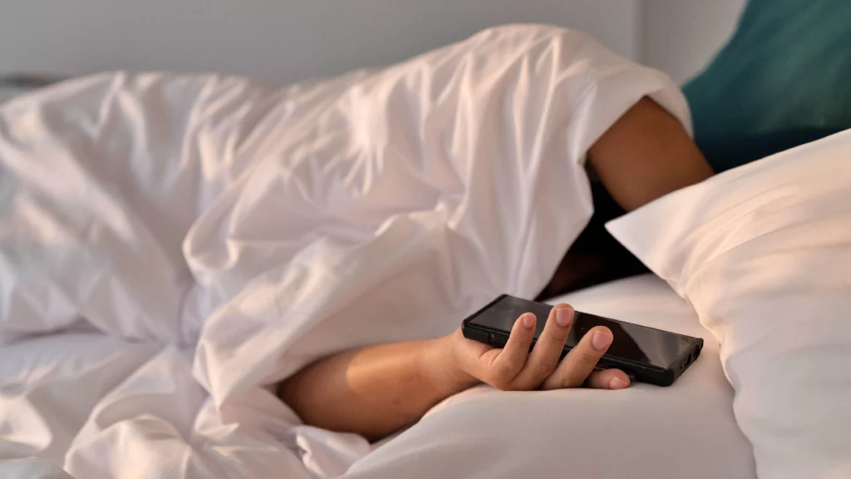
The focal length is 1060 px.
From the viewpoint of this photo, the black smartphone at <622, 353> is 70.6cm away.
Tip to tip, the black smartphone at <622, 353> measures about 15.3cm.
